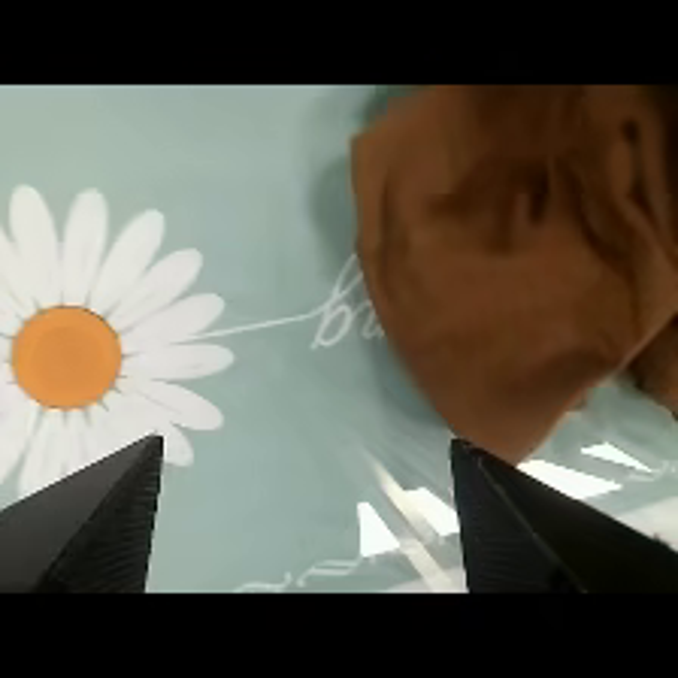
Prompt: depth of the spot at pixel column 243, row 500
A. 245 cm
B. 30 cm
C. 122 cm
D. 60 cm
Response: B

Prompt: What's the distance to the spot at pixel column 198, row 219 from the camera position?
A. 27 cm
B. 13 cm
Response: A

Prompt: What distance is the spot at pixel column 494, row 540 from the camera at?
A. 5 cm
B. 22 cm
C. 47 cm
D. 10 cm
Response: D

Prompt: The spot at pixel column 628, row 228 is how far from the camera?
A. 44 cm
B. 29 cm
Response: B

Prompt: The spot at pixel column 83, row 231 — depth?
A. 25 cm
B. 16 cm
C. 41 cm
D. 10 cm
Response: A

